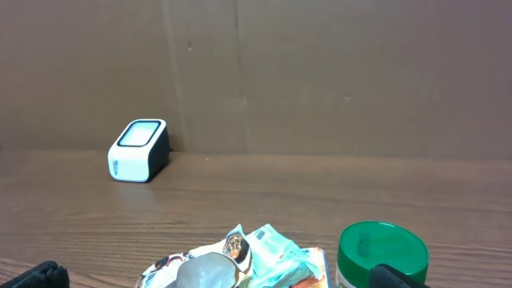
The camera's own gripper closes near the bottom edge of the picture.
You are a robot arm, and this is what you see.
### Is the green packet less than 32 cm from the gripper's fingertips? Return JSON.
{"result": true}

